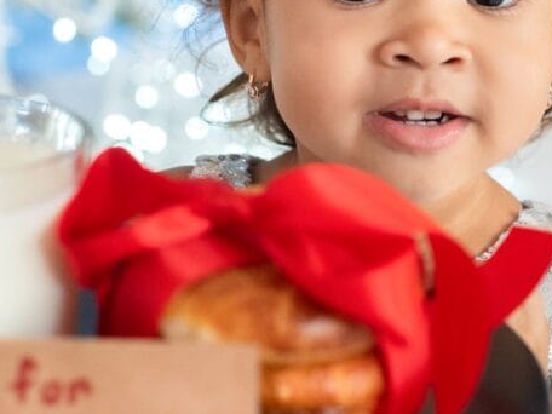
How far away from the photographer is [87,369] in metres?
0.61

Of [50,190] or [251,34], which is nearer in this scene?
[50,190]

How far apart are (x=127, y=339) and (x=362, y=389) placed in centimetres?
11

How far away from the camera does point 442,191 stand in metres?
1.12

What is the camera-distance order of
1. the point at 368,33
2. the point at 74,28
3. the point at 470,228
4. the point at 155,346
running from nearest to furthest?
the point at 155,346, the point at 368,33, the point at 470,228, the point at 74,28

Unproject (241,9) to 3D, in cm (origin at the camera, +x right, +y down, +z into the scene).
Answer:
(-3, -18, 129)

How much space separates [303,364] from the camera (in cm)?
65

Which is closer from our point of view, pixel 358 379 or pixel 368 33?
pixel 358 379

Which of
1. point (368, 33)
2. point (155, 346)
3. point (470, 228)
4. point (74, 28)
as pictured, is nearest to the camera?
point (155, 346)

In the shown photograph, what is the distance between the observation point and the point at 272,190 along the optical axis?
0.69 meters

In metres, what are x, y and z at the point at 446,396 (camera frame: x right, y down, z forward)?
(0.08, 0.09, 0.69)

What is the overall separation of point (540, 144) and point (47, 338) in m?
2.90

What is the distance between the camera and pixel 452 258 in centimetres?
69

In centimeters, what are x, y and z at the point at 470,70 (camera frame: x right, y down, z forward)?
(15, -10, 107)

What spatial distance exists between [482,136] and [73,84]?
8.23ft

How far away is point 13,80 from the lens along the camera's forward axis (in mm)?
3480

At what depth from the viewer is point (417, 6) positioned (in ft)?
3.48

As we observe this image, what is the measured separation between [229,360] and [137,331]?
0.09 meters

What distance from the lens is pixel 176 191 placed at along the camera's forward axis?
2.43 feet

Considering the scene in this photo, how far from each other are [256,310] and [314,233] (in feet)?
0.17

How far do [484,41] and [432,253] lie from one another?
1.35 ft

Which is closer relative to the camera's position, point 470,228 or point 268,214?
point 268,214

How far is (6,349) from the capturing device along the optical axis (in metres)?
0.61
